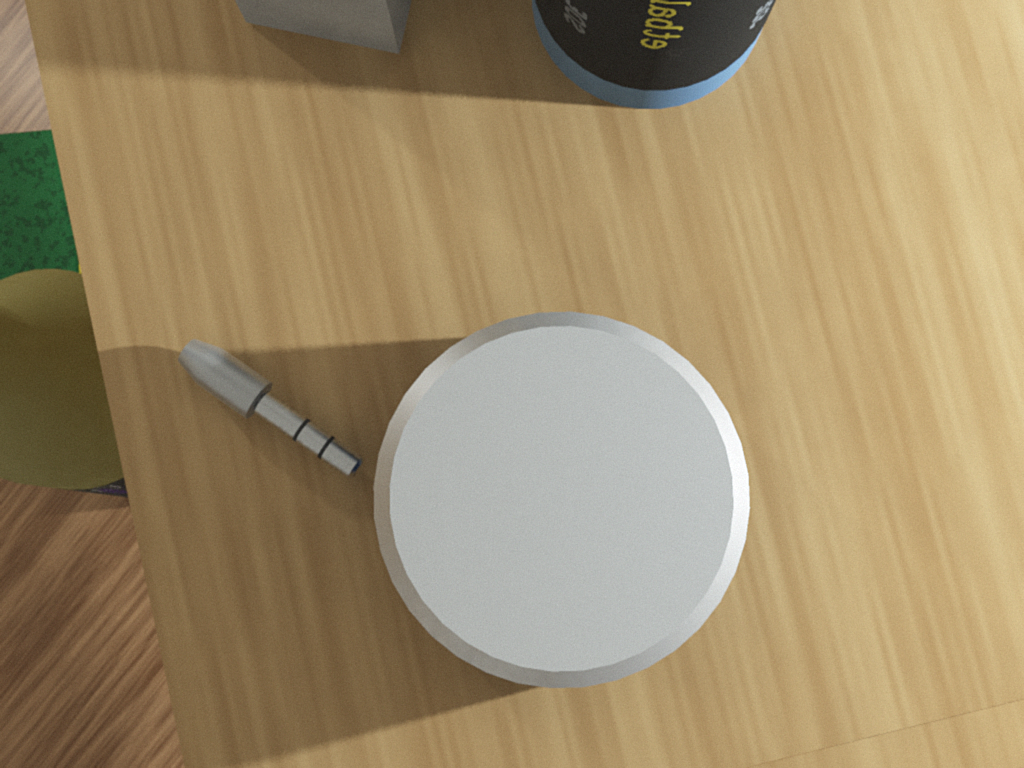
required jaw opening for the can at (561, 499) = 3.3in.
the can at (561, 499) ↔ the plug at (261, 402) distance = 3.2in.
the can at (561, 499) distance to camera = 12.3in.
